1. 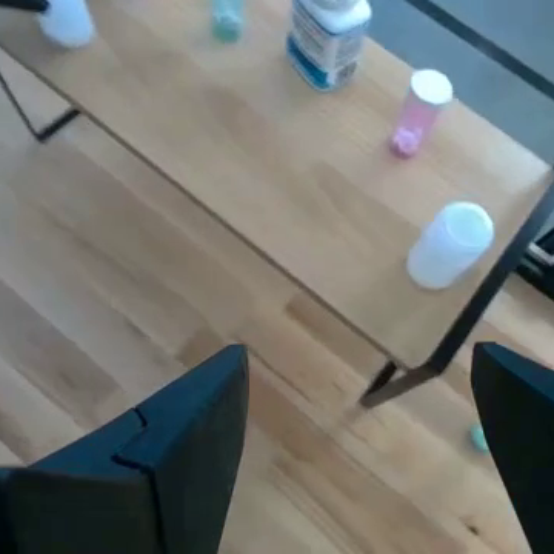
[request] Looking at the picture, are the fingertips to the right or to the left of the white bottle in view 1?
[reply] left
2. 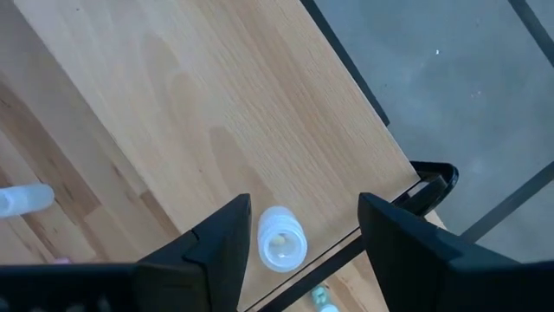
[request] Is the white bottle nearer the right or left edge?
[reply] left
